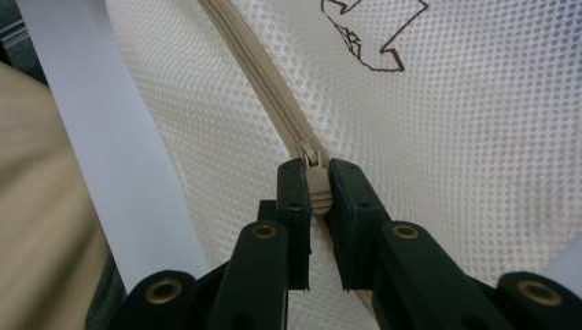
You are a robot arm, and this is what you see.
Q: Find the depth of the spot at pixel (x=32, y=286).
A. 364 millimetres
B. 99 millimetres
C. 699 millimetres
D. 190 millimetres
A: D
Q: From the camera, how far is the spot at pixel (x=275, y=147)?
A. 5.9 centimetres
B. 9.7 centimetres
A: B
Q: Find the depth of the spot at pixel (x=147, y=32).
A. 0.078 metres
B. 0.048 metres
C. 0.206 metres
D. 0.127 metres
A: D
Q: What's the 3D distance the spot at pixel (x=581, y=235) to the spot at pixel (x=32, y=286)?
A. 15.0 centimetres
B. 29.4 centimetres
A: B
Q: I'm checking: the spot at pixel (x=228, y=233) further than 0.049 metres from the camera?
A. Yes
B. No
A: A
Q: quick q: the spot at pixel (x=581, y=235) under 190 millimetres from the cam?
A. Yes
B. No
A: A
